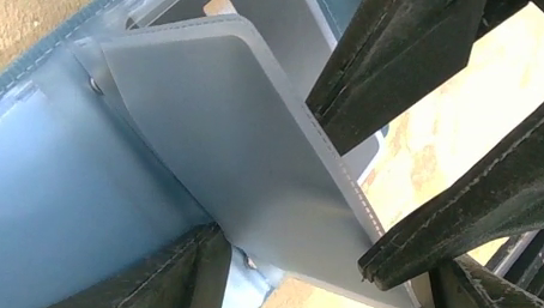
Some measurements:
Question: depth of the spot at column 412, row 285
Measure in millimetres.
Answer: It's 129 mm away.

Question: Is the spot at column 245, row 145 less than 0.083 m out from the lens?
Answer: No

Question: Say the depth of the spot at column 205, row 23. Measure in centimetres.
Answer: Estimated at 9.2 cm.

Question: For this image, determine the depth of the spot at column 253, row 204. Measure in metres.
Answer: Roughly 0.130 m.

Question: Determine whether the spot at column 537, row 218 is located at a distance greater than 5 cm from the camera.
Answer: Yes

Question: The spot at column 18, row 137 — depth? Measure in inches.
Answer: 4.8 in.

